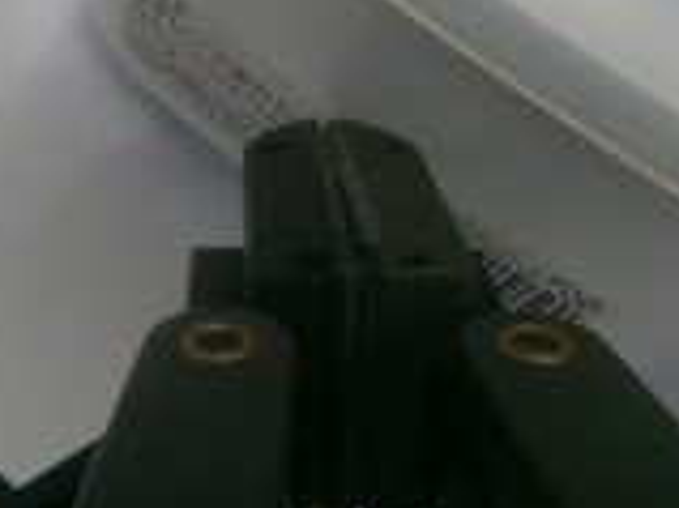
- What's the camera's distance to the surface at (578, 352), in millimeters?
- 77 mm
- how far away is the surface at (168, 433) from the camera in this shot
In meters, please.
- 0.065 m
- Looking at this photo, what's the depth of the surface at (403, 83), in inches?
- 3.8 in
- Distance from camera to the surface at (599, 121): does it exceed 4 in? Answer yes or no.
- No
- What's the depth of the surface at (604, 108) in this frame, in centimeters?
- 7.7 cm
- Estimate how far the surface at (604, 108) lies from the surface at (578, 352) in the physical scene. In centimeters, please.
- 2.0 cm
